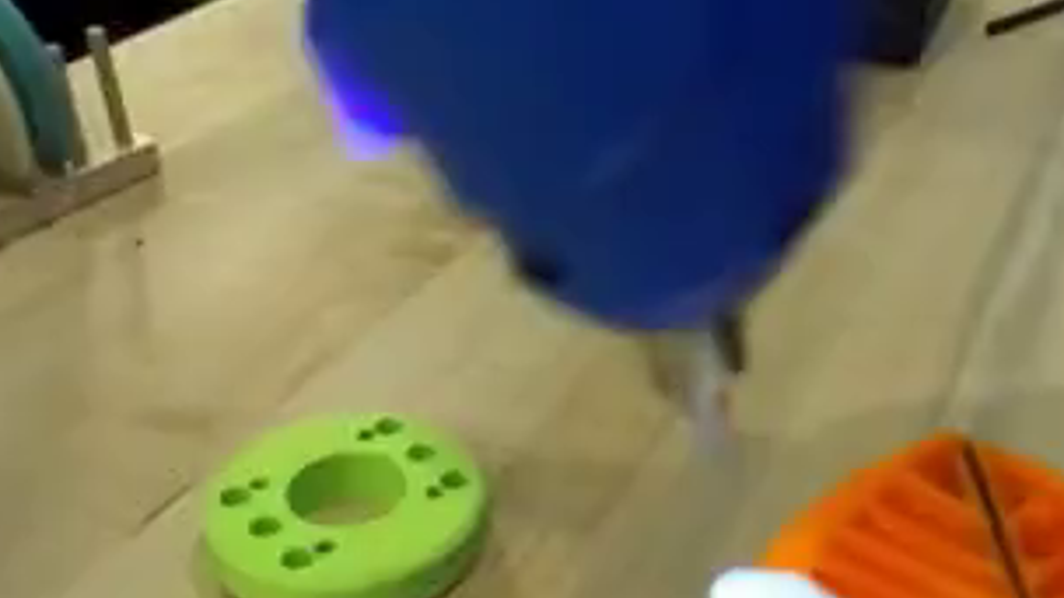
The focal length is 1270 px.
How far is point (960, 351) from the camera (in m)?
0.522
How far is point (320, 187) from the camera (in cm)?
62.3
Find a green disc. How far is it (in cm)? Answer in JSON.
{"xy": [344, 505], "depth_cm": 42.5}
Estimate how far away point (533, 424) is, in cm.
47.2
